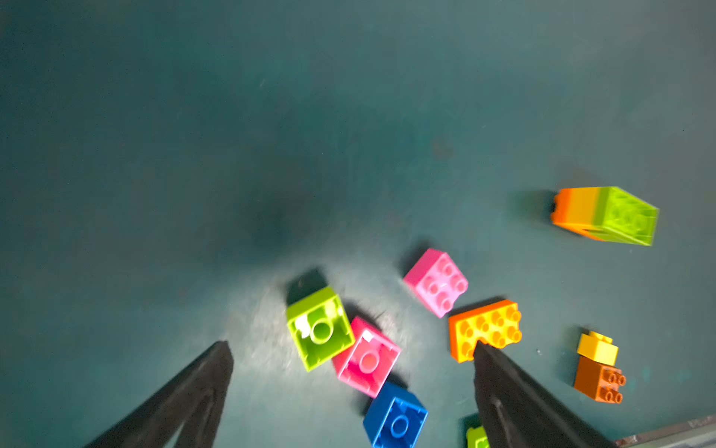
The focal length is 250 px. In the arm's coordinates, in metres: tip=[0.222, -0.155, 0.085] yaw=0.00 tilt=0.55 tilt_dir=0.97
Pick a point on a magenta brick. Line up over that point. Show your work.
Magenta brick: pixel (436, 280)
Where the gripper would land: (324, 307)
Gap right in the image ≈ 0.077 m
Gap up in the image ≈ 0.009 m
Image right, in the arm's axes = (cos(yaw), sin(yaw)) = (cos(0.00), sin(0.00)) = (1.000, 0.000)
Image up, in the arm's axes = (-sin(yaw), cos(yaw)) = (0.000, 1.000)
Move = gap right × image right + gap up × image up = 0.077 × (1.000, 0.000) + 0.009 × (0.000, 1.000) = (0.077, 0.009) m
New position = tip + move = (0.222, -0.155) + (0.077, 0.009) = (0.299, -0.146) m
Length of the move = √(0.077² + 0.009²) = 0.078 m
Lined up already (within 0.02 m)? 0.078 ≥ 0.02, so no
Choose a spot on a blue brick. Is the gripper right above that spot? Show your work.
Blue brick: pixel (396, 416)
Where the gripper would land: (324, 307)
Gap right in the image ≈ 0.047 m
Gap up in the image ≈ -0.072 m
Image right, in the arm's axes = (cos(yaw), sin(yaw)) = (cos(0.00), sin(0.00)) = (1.000, 0.000)
Image up, in the arm's axes = (-sin(yaw), cos(yaw)) = (0.000, 1.000)
Move = gap right × image right + gap up × image up = 0.047 × (1.000, 0.000) + (-0.072) × (0.000, 1.000) = (0.047, -0.072) m
New position = tip + move = (0.222, -0.155) + (0.047, -0.072) = (0.269, -0.227) m
Length of the move = √(0.047² + (-0.072)²) = 0.086 m
Lined up (within 0.02 m)? 0.086 ≥ 0.02, so no
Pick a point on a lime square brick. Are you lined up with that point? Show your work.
Lime square brick: pixel (319, 327)
Where the gripper would land: (324, 307)
Gap right in the image ≈ -0.002 m
Gap up in the image ≈ -0.011 m
Image right, in the arm's axes = (cos(yaw), sin(yaw)) = (cos(0.00), sin(0.00)) = (1.000, 0.000)
Image up, in the arm's axes = (-sin(yaw), cos(yaw)) = (0.000, 1.000)
Move = gap right × image right + gap up × image up = -0.002 × (1.000, 0.000) + (-0.011) × (0.000, 1.000) = (-0.002, -0.011) m
New position = tip + move = (0.222, -0.155) + (-0.002, -0.011) = (0.220, -0.166) m
Length of the move = √((-0.002)² + (-0.011)²) = 0.011 m
Lined up (within 0.02 m)? 0.011 < 0.02, so yes
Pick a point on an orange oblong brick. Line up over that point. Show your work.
Orange oblong brick: pixel (488, 324)
Where the gripper would land: (324, 307)
Gap right in the image ≈ 0.129 m
Gap up in the image ≈ -0.029 m
Image right, in the arm's axes = (cos(yaw), sin(yaw)) = (cos(0.00), sin(0.00)) = (1.000, 0.000)
Image up, in the arm's axes = (-sin(yaw), cos(yaw)) = (0.000, 1.000)
Move = gap right × image right + gap up × image up = 0.129 × (1.000, 0.000) + (-0.029) × (0.000, 1.000) = (0.129, -0.029) m
New position = tip + move = (0.222, -0.155) + (0.129, -0.029) = (0.351, -0.184) m
Length of the move = √(0.129² + (-0.029)²) = 0.132 m
Lined up already (within 0.02 m)? 0.132 ≥ 0.02, so no
